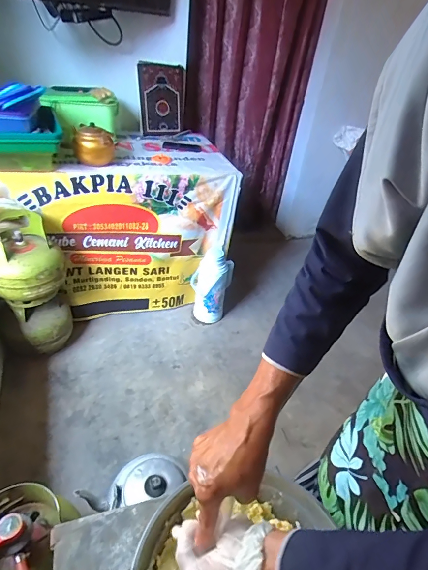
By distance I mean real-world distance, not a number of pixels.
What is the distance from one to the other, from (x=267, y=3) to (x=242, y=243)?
3.995ft

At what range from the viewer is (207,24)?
1.557m

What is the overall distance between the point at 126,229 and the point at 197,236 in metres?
0.293

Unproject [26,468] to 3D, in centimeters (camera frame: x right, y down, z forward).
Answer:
(-55.7, 54.7, 104.6)

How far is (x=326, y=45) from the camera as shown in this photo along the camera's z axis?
1724 millimetres

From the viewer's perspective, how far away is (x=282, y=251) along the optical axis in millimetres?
2305

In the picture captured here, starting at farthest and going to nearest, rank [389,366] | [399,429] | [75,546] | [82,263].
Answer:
1. [82,263]
2. [75,546]
3. [399,429]
4. [389,366]

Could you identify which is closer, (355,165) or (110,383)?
(355,165)

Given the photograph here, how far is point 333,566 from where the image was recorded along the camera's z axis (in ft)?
0.988

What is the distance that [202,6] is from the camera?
148.9cm

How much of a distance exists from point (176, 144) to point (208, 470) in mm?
1480

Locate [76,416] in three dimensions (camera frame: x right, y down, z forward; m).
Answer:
(-0.466, 0.446, 1.186)

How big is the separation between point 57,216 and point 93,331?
52.0 centimetres

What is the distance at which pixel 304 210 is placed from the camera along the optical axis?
2236 millimetres

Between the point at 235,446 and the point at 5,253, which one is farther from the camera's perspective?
the point at 5,253

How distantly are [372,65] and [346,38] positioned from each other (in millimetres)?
191

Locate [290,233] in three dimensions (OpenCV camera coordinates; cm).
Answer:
(50.1, -33.7, 230.1)

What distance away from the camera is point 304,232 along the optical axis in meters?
2.305

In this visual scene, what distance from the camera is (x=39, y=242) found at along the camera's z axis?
1260 millimetres

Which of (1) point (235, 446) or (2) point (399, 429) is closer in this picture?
(1) point (235, 446)

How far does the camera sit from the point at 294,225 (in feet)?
7.472

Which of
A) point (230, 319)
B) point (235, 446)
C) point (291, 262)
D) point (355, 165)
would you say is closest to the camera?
point (355, 165)

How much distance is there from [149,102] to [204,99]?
1.183ft
